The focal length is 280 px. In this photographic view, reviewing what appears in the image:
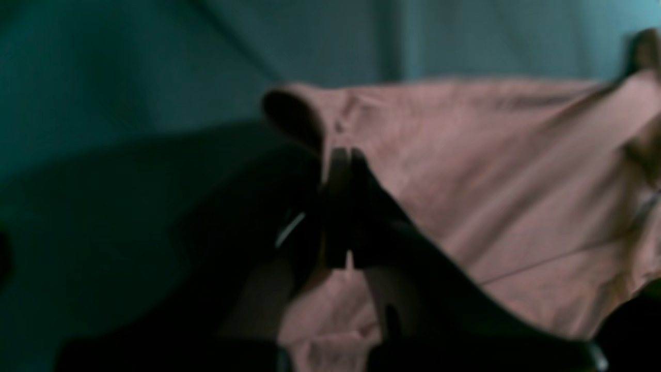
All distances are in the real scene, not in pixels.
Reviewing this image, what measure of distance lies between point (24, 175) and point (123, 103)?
47mm

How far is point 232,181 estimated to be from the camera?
0.144 metres

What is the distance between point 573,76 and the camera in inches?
9.28

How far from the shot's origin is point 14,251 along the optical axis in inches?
4.46

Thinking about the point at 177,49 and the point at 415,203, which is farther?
the point at 415,203

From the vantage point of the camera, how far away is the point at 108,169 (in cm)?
12.2

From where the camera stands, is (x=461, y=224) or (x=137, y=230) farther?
(x=461, y=224)

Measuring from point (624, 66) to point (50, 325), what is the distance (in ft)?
1.574

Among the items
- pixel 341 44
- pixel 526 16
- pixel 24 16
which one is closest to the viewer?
pixel 24 16

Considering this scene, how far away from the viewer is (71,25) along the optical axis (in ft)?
0.358

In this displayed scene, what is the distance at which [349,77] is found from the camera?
0.159 m

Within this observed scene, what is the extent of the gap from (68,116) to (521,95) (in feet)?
0.872

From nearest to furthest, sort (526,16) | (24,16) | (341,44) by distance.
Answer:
(24,16), (341,44), (526,16)

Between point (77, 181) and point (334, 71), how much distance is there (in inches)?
5.17

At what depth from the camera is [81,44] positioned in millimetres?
111

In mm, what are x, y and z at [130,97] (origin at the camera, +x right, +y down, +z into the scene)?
(-90, -40, 121)

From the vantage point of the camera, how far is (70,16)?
10.8 centimetres

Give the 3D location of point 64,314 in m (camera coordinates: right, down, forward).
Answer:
(-0.122, 0.057, 0.124)

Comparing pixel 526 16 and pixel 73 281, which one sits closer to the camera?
pixel 73 281

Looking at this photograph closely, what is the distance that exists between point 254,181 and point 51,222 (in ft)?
0.281

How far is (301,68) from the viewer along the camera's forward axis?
14.8 cm

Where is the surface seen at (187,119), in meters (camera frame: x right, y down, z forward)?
(-0.070, -0.033, 0.132)

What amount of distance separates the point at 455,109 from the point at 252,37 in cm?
13.0
